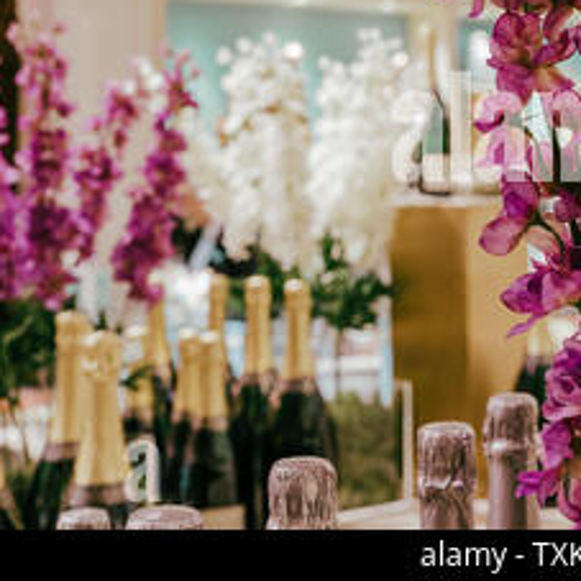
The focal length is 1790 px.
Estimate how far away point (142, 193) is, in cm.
193.5
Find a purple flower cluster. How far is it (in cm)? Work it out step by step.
Position in the image: (44, 165)
Edge pixels: (39, 31), (52, 308)
Size in the image = √((52 − 39)² + (308 − 31)²) = 277 px
Physical size ≈ 29.0 cm
Distance = focal length × physical size ÷ size in the image = 1790 × 29.0 ÷ 277 = 187.4 cm
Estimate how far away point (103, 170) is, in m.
1.924
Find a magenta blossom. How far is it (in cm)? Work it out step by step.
Position in the image: (157, 190)
Edge pixels: (136, 298), (183, 55)
Size in the image = √((183 − 136)² + (298 − 55)²) = 248 px
Physical size ≈ 26.7 cm
Distance = focal length × physical size ÷ size in the image = 1790 × 26.7 ÷ 248 = 192.7 cm
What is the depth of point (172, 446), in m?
1.885
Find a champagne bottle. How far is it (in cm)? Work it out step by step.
Position in the image: (254, 405)
Edge pixels: (249, 528), (259, 277)
Size in the image = √((259 − 249)² + (528 − 277)²) = 251 px
Physical size ≈ 26.4 cm
Distance = focal length × physical size ÷ size in the image = 1790 × 26.4 ÷ 251 = 188.3 cm
